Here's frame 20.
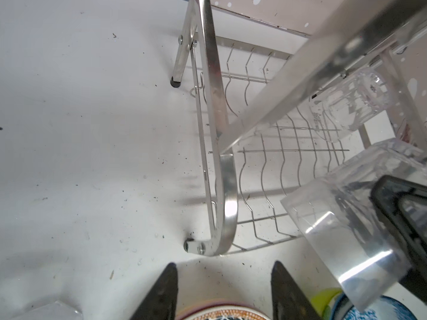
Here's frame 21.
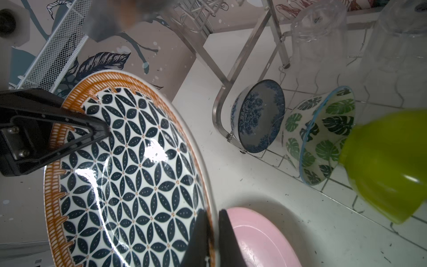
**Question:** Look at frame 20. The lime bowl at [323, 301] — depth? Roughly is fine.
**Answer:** 253 millimetres

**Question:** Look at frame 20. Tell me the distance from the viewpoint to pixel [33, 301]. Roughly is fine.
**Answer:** 203 millimetres

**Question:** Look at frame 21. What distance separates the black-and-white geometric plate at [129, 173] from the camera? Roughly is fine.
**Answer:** 151 millimetres

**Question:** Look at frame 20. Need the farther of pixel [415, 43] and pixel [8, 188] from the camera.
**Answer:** pixel [415, 43]

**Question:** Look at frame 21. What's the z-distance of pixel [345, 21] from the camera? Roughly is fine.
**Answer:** 208 millimetres

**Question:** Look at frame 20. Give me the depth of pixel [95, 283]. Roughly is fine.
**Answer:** 222 millimetres

